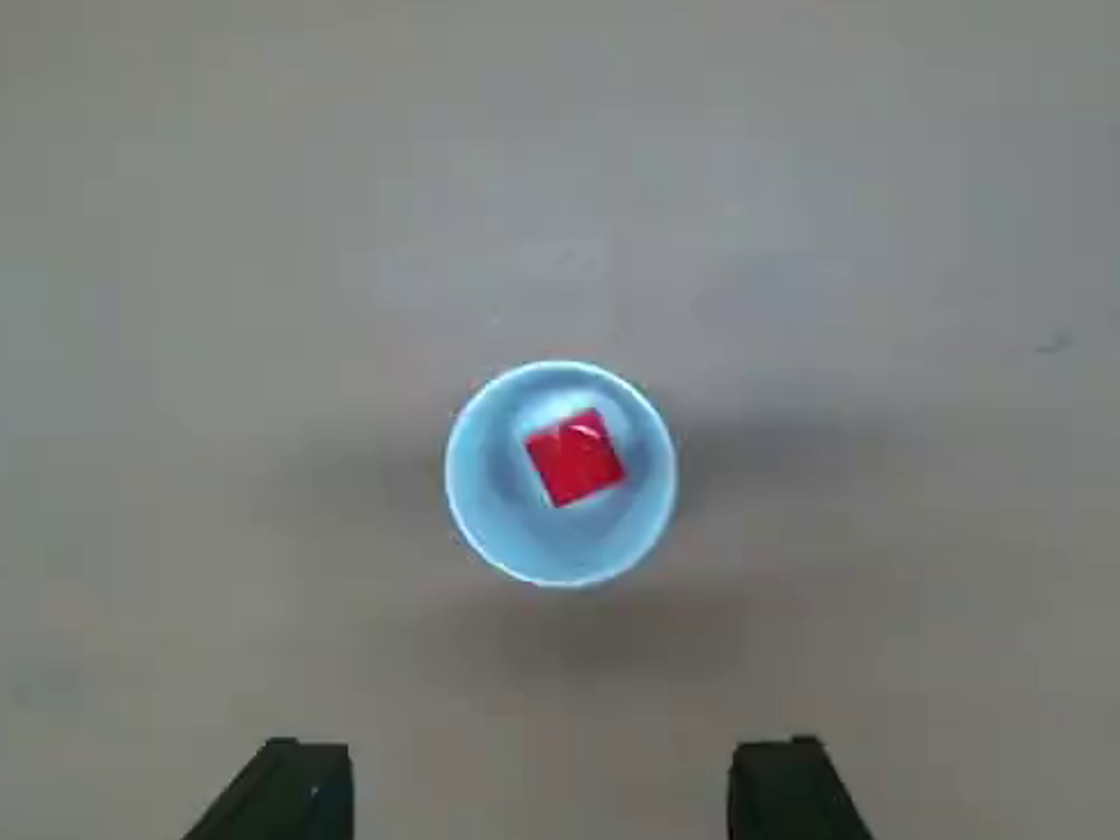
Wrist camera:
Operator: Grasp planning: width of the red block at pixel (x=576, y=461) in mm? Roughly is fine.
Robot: 31 mm
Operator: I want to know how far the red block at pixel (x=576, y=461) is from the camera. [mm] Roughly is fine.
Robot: 337 mm
